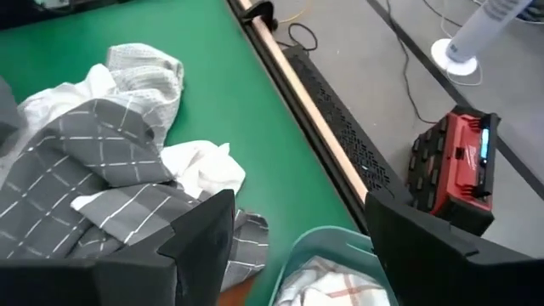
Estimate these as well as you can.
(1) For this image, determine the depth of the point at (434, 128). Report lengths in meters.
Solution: Around 1.221 m.
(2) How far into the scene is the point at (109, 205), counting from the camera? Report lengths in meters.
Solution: About 0.305 m.
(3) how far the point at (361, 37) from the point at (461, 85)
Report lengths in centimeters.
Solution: It comes to 67.8 cm.
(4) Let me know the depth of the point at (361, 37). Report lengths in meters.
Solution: About 1.752 m from the camera.
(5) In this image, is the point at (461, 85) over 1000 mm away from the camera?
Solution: Yes
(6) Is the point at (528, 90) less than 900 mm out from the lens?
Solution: No
